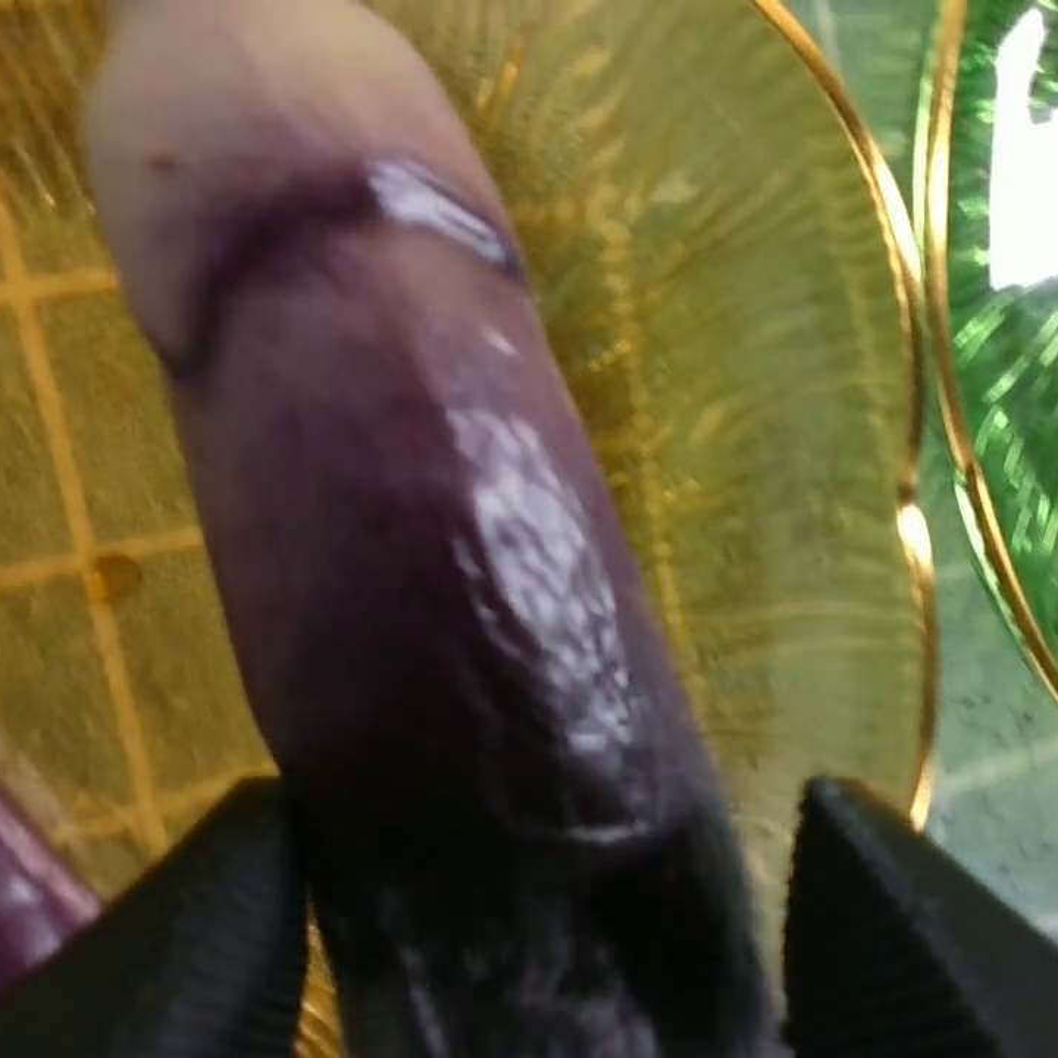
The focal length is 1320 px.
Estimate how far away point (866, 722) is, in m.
0.22
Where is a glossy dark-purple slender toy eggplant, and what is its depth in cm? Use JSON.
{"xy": [523, 854], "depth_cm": 9.8}
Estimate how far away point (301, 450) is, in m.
0.10
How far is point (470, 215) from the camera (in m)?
0.10
